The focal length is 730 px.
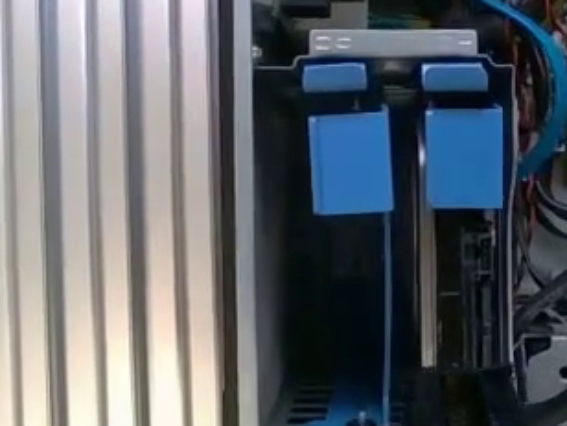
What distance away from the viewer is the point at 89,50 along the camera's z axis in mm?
354

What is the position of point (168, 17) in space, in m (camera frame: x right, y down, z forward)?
(-0.053, -0.092, 0.351)

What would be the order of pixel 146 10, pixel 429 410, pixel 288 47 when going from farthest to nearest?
pixel 146 10, pixel 288 47, pixel 429 410

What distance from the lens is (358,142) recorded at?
0.19 metres

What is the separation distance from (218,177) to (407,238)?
6.06 inches

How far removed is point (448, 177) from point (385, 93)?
29 mm

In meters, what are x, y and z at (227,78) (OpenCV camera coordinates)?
(-0.013, -0.033, 0.180)

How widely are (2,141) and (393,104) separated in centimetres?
22.6

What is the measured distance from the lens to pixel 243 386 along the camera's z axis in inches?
7.28

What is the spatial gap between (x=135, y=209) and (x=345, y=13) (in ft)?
0.53

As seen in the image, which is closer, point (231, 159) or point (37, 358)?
point (231, 159)

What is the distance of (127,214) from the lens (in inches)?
14.03

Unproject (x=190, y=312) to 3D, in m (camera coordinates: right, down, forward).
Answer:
(-0.042, 0.046, 0.356)

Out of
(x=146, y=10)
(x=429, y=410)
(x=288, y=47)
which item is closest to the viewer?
(x=429, y=410)

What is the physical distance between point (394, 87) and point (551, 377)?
0.391 ft

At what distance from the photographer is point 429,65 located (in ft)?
0.61

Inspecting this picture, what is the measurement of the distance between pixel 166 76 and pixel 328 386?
167 mm

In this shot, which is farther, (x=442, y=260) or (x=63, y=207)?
(x=63, y=207)

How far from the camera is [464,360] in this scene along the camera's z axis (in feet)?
0.64

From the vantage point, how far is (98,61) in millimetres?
354

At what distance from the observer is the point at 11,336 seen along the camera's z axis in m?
0.36

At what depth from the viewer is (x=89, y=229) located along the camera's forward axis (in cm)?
35.8
